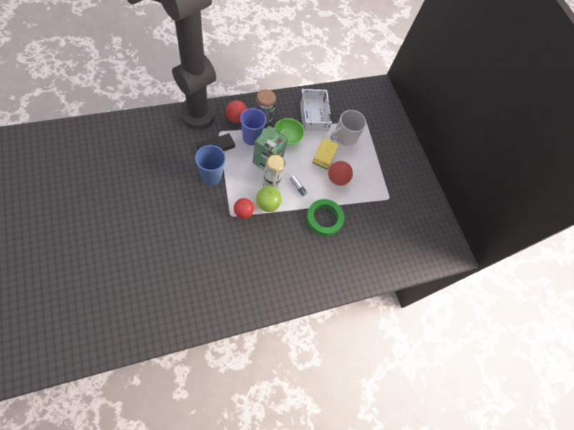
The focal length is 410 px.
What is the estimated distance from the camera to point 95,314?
104.7 centimetres

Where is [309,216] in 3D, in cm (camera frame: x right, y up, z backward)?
(6.7, -0.3, -121.8)

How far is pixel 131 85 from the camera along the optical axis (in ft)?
6.863

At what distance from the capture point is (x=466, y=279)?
6.317ft

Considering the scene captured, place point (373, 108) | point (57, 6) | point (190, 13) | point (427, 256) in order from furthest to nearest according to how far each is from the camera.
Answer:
point (57, 6) > point (373, 108) > point (427, 256) > point (190, 13)

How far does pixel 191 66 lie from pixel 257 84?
1.169 meters

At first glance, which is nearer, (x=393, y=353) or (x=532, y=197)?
(x=532, y=197)

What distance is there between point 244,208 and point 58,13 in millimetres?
1859

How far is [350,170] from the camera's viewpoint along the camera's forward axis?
1.253 metres

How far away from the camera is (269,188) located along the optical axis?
118.8cm

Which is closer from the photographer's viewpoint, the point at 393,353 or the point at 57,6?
the point at 393,353

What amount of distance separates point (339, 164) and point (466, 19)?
0.518m

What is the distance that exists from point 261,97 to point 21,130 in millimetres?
721

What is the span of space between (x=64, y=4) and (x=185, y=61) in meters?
1.676

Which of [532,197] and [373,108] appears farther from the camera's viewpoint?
[373,108]

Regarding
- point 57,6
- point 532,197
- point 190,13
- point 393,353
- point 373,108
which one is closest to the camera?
point 190,13

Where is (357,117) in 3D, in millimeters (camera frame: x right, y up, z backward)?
(232, 319, -1349)

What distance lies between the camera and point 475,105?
3.761 feet

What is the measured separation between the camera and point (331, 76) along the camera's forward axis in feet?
7.583

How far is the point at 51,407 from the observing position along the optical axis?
4.865ft

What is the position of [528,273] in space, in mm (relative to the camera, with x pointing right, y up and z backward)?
(1169, -283, -1988)

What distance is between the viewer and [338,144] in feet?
4.343

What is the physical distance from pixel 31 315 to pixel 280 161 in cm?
75.0
